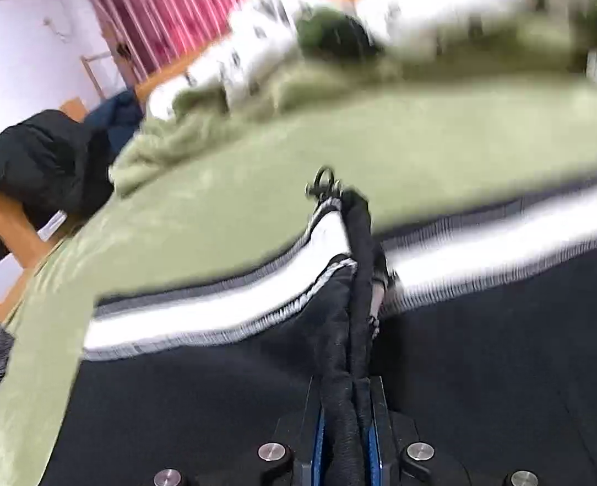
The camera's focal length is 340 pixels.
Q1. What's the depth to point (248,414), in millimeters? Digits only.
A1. 162

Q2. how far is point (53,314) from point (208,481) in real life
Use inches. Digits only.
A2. 23.9

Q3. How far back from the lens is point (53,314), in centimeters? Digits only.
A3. 49.4

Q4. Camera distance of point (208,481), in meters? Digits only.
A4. 0.065

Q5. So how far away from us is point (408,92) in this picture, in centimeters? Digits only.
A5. 53.6

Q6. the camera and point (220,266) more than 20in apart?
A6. No

